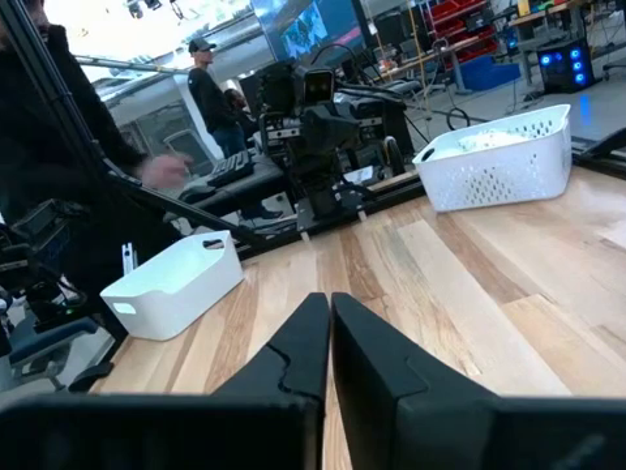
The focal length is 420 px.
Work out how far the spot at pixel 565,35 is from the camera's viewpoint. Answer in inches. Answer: 171.8 in.
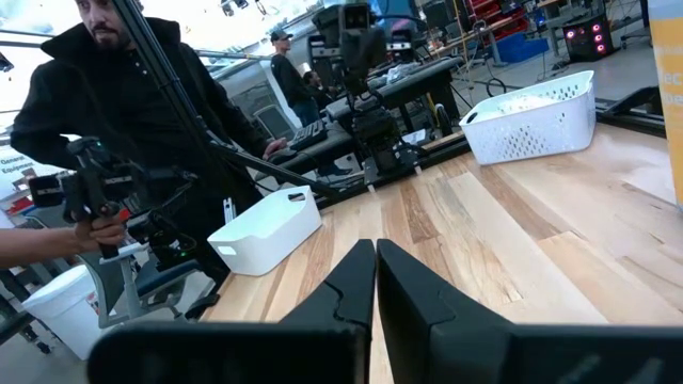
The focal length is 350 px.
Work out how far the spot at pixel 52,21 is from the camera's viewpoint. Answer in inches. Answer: 121.9 in.
